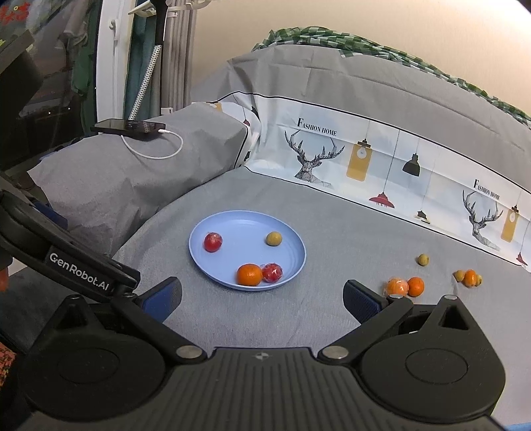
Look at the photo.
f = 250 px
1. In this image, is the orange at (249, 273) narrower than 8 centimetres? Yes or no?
Yes.
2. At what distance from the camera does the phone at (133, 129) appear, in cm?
Its depth is about 40.1 centimetres.
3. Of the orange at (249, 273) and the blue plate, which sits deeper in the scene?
The blue plate lies farther out.
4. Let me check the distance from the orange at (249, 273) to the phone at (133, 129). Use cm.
approx 34.0 centimetres
